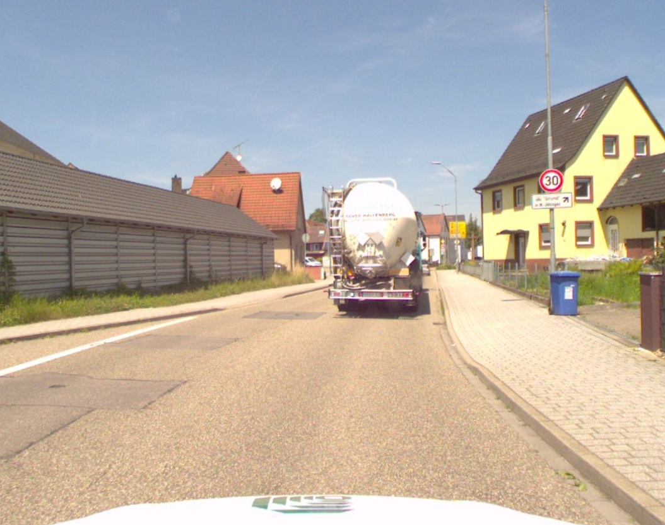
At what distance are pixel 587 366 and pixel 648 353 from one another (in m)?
1.31

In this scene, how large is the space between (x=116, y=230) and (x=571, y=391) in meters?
17.0

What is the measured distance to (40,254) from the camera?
645 inches

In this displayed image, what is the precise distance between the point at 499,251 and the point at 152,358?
40211mm

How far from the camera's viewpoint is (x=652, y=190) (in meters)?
36.6

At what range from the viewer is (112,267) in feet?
65.5

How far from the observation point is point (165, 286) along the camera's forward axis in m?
23.8

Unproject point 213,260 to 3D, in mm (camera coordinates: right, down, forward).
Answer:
(-5769, -92, 28870)

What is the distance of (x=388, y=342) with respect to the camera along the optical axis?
12.2 meters

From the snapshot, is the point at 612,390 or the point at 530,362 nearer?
the point at 612,390

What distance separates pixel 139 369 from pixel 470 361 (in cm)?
510

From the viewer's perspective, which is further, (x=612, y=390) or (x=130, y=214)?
(x=130, y=214)

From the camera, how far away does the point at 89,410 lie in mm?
6403

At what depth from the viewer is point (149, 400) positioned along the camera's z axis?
6799 millimetres

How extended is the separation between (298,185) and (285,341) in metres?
40.7

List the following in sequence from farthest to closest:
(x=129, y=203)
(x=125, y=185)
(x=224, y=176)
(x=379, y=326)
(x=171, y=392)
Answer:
1. (x=224, y=176)
2. (x=125, y=185)
3. (x=129, y=203)
4. (x=379, y=326)
5. (x=171, y=392)

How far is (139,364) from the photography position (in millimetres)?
9248

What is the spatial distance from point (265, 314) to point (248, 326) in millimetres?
2872

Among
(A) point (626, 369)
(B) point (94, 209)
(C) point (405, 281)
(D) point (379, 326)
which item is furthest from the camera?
(B) point (94, 209)

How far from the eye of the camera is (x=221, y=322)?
625 inches

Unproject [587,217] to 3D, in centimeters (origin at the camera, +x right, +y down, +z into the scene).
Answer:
(1586, -278, 3966)

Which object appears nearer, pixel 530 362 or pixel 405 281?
pixel 530 362

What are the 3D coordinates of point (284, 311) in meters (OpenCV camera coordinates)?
(-1.58, 1.54, 19.28)
